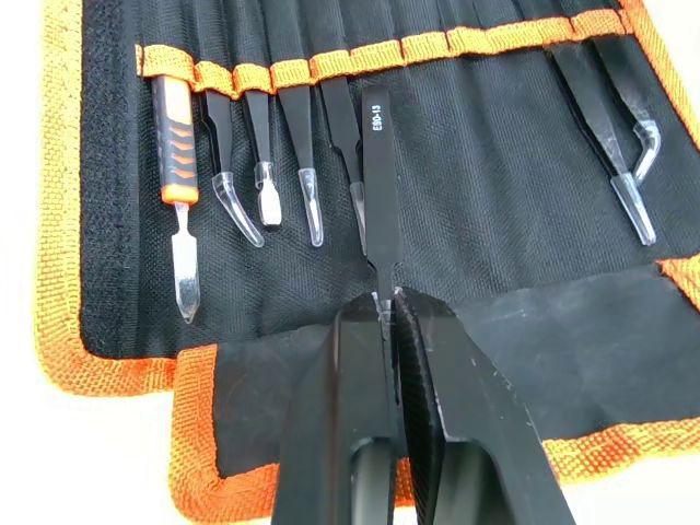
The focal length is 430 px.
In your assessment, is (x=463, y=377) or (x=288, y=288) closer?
(x=463, y=377)

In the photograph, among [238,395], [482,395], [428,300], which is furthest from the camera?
[238,395]

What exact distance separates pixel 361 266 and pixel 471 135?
58mm

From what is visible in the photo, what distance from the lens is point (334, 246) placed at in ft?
0.431

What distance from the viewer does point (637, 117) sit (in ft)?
0.456

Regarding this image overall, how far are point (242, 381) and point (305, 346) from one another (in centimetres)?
1.9

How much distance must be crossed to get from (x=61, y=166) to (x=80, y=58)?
0.037 meters

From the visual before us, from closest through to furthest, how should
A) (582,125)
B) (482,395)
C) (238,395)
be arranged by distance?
1. (482,395)
2. (238,395)
3. (582,125)

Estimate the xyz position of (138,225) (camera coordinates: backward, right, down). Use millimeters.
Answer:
(-121, -59, -10)

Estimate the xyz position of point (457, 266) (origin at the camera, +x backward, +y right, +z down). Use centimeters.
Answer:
(-12.8, 3.2, 0.1)

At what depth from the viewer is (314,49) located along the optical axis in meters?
0.152

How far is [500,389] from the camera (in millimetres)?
64

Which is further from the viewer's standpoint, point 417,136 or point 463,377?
point 417,136

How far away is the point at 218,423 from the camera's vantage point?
10.7 centimetres

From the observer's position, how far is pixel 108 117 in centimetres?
12.8

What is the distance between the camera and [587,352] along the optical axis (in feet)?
0.363

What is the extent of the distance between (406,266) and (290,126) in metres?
0.060

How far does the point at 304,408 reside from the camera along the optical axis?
6.3 cm

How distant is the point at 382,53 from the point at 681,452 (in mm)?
143

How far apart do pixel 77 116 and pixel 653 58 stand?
188 millimetres

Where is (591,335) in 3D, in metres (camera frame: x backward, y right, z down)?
(-0.113, 0.064, 0.019)

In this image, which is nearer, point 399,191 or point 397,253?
point 397,253

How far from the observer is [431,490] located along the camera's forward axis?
0.062m
